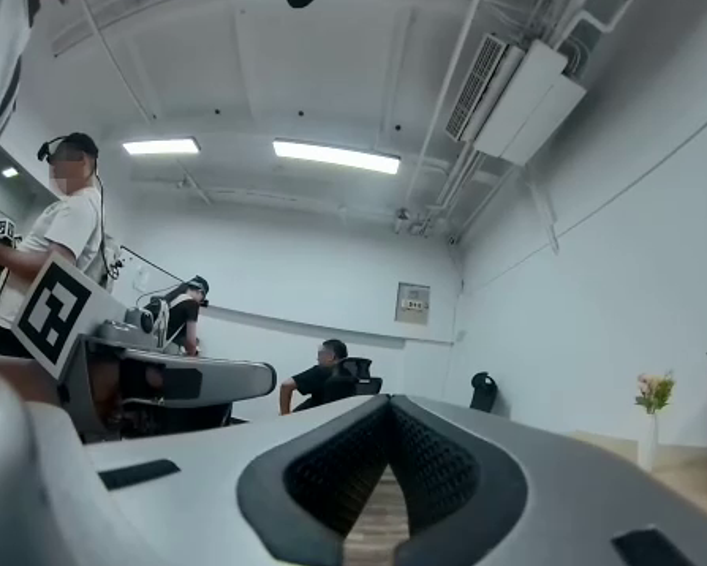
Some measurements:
estimated depth of the surface at x=557, y=312: 1.34 metres
estimated depth of the surface at x=358, y=169: 2.79 metres
estimated depth of the surface at x=282, y=181: 3.15 metres
estimated depth of the surface at x=570, y=372: 1.12 metres
estimated depth of the surface at x=252, y=165: 2.96 metres
estimated depth of the surface at x=442, y=275: 3.23 metres
the surface at x=525, y=416 z-depth: 1.45 metres
the surface at x=252, y=165–the surface at x=282, y=181 distance: 0.46 metres
